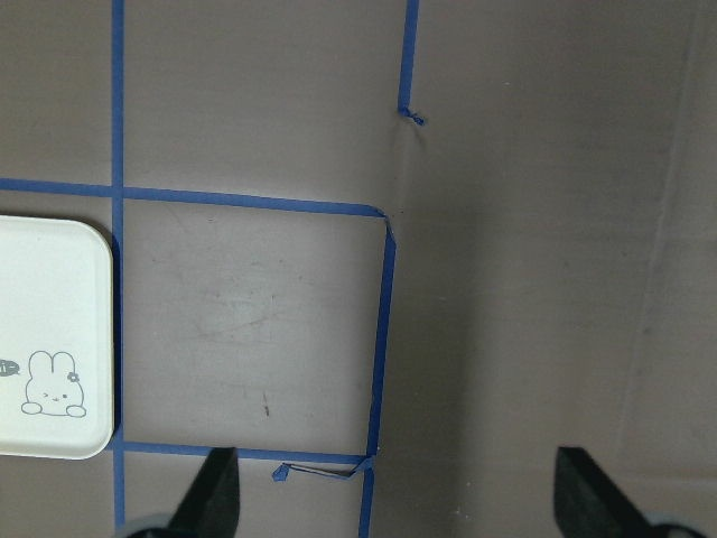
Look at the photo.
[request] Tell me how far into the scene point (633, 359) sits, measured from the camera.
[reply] 488 millimetres
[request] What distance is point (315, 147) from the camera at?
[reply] 445 millimetres
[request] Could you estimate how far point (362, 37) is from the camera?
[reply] 430 millimetres
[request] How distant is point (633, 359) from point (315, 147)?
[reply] 353 millimetres
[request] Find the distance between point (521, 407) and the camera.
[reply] 494 millimetres
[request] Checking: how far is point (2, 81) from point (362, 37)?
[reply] 301 millimetres
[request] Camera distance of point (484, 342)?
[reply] 481 millimetres
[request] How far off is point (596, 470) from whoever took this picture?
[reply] 129 millimetres
